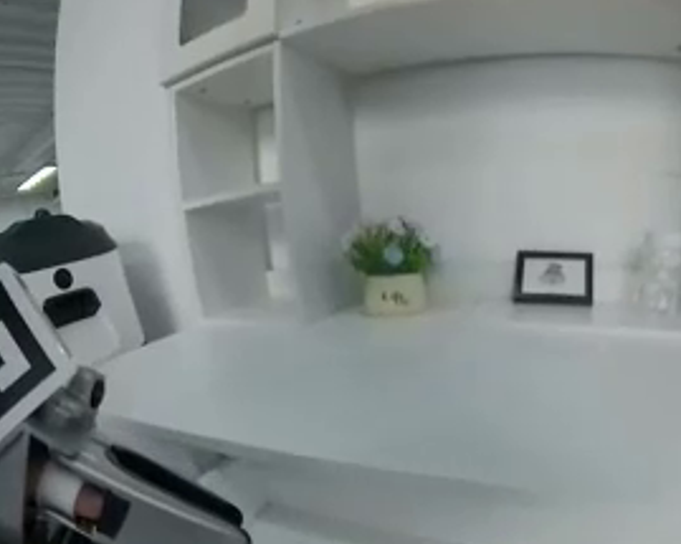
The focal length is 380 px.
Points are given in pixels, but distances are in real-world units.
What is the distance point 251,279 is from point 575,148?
0.777 meters

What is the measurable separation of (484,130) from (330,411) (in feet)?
2.081

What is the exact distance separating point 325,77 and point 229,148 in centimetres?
28.6

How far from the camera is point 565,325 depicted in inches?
20.03

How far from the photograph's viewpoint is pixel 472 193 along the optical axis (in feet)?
2.491

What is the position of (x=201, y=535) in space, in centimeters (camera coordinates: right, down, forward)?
(-7.9, 12.5, 16.7)

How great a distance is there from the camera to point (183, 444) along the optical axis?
357mm

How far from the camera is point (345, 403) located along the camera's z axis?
36.8cm

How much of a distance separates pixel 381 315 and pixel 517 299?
26.3 cm

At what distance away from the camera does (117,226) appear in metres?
1.385

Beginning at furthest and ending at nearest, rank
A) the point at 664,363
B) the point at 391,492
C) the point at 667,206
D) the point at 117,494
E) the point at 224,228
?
the point at 224,228 → the point at 667,206 → the point at 664,363 → the point at 391,492 → the point at 117,494

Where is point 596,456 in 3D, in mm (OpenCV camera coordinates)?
(180, 128, 208)

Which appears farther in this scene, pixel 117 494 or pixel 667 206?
pixel 667 206

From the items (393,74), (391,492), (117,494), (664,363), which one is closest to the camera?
(117,494)

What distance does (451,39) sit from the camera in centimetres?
64.8

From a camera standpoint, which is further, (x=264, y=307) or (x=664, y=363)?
(x=264, y=307)

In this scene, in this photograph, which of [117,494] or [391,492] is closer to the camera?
[117,494]

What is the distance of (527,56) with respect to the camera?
0.673m

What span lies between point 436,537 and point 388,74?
0.855 metres

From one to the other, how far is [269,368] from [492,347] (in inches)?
11.83

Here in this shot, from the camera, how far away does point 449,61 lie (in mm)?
752

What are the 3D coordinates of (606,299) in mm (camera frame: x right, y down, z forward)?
(509, 31, 626)

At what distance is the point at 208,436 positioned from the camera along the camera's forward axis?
335 millimetres
